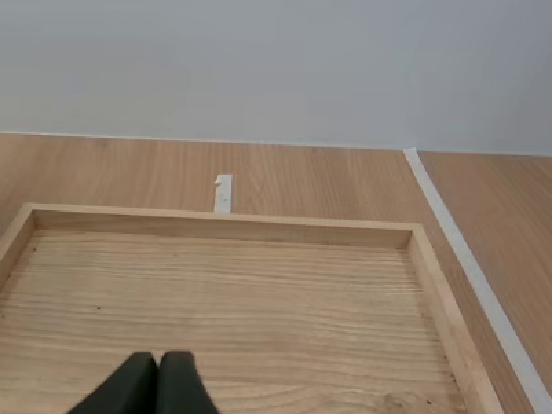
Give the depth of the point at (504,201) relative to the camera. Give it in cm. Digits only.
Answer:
43.4
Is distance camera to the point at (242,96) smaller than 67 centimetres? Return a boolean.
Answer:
True
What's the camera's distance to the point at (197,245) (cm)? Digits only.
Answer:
33.8
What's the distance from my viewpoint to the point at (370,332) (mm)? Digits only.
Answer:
290
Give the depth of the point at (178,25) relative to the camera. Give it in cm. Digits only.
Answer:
42.4
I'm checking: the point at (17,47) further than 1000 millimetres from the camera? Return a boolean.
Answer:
False
